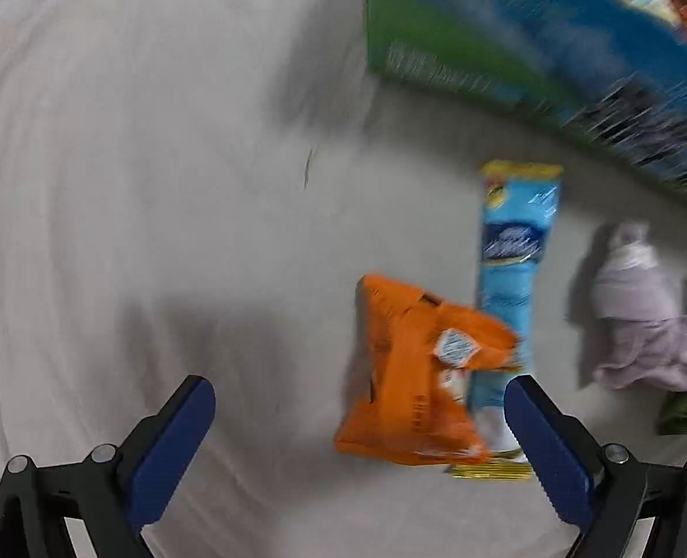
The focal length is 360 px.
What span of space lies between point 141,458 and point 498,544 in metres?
0.21

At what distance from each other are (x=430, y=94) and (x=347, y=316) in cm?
12.3

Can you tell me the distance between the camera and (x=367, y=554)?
0.17 m

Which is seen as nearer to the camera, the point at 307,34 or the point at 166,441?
the point at 166,441

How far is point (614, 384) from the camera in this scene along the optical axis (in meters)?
0.16

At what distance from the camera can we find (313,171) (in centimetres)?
16.9

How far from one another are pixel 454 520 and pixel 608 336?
0.14m

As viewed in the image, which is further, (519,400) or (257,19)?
(257,19)

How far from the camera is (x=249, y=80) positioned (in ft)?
0.56

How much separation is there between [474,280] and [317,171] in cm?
9.4

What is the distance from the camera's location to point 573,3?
0.06 meters

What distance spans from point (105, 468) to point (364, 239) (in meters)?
0.14

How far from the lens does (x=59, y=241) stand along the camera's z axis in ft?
0.58

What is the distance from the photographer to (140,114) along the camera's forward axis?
0.573 ft

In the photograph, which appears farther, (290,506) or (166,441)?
(290,506)

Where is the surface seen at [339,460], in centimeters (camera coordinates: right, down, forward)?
(-0.3, 9.5, 16.9)

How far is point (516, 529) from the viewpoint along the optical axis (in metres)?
0.16

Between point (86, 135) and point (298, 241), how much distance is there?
16.9 centimetres

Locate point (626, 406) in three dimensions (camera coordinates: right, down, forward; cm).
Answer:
(17.4, 8.1, 15.8)

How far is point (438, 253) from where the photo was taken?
167mm

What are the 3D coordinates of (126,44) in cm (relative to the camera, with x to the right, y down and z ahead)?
(-15.6, -16.3, 17.5)
